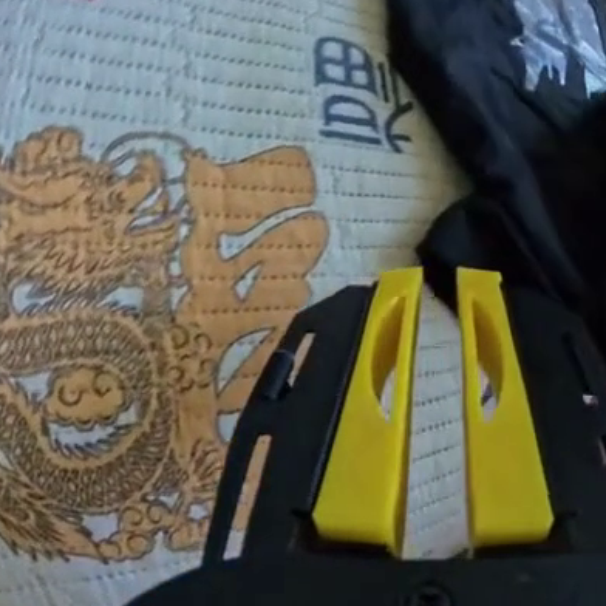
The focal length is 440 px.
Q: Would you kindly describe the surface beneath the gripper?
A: It is a pale, quilted fabric surface with printed designs, like a bedspread.
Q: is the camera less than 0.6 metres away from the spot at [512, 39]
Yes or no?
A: Yes
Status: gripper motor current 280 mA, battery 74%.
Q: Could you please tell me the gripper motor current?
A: 280 mA
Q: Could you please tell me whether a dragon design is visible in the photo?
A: Yes, there is.
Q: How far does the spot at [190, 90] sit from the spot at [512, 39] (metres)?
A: 0.268 metres
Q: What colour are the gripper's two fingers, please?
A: Yellow
